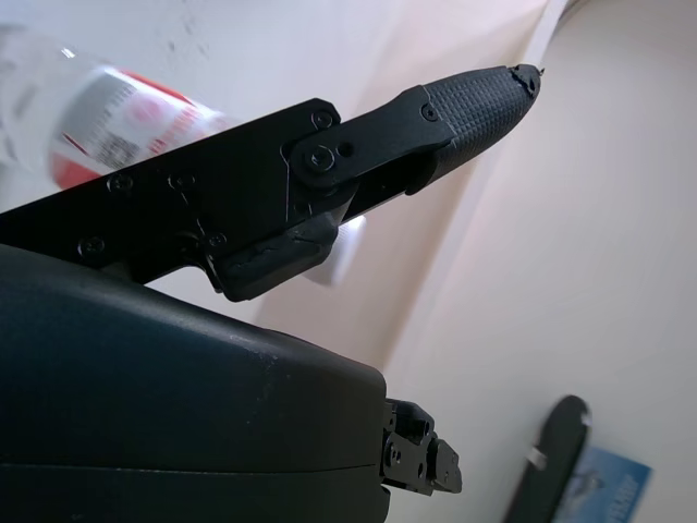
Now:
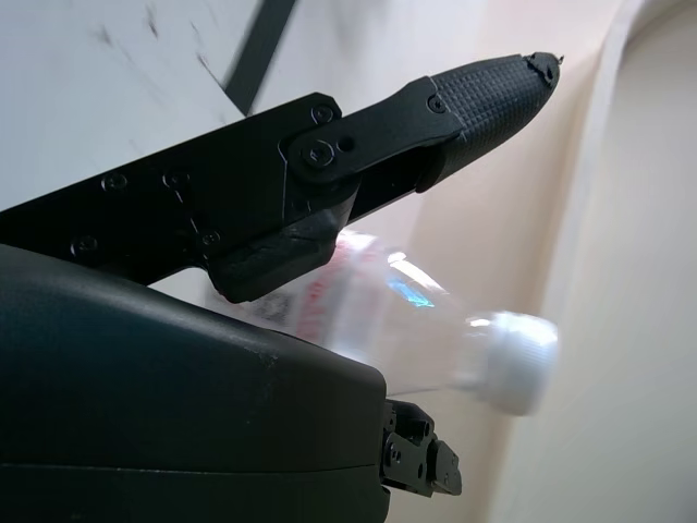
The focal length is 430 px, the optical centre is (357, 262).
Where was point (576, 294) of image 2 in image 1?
[470, 238]
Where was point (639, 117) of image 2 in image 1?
[559, 85]
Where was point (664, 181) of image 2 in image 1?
[566, 149]
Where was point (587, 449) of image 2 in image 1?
[451, 371]
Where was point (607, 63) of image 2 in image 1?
[541, 24]
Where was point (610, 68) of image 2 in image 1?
[543, 30]
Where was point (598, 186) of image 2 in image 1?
[510, 143]
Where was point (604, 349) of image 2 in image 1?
[484, 289]
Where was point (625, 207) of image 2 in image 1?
[528, 167]
